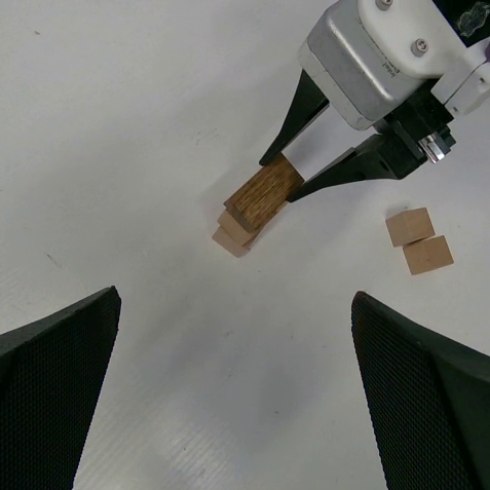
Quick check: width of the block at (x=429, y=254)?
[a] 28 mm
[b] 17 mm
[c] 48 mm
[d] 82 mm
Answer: a
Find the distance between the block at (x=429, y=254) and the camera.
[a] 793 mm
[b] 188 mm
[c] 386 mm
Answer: c
